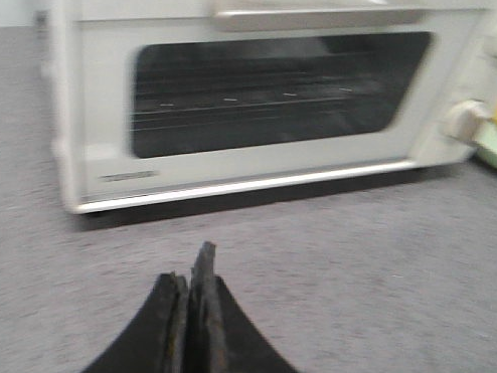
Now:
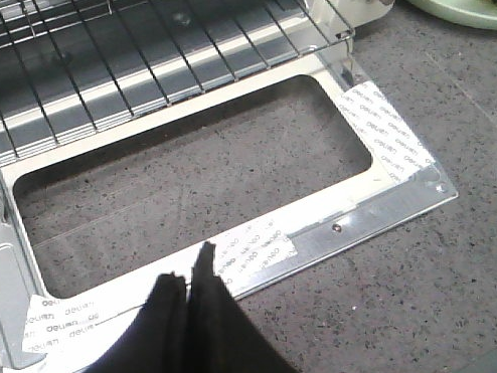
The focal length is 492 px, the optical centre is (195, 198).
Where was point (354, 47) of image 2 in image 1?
[430, 184]
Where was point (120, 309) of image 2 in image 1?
hidden
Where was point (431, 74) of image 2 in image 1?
out of view
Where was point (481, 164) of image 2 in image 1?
out of view
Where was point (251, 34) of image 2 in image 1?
[346, 151]
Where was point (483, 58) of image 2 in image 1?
out of view
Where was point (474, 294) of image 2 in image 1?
out of view
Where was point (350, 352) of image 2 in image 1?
out of view
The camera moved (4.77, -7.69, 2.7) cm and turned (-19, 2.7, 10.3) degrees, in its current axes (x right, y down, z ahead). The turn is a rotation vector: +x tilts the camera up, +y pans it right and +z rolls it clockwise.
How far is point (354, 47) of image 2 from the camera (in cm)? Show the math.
Same point in image 1: (430, 184)
Lens distortion: small
Corrected for the turn = (430, 184) rotated by (19, -2.7, -10.3) degrees = (398, -28)
Parallax in y = -28 − 47 = -75 px
Pixels from centre = -28 − 198 = -226 px
Depth = (focal length × move down − pixels from centre × move ahead) ÷ parallax = (492 × (-7.69) − (-226) × 2.7) ÷ (-75) = (-3783.48 − (-610.2)) ÷ (-75) = -3173.28 ÷ (-75) = 42.3 cm
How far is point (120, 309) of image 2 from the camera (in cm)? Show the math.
Same point in image 1: hidden, so can't triangulate
Estimated depth ≈ 26.9 cm
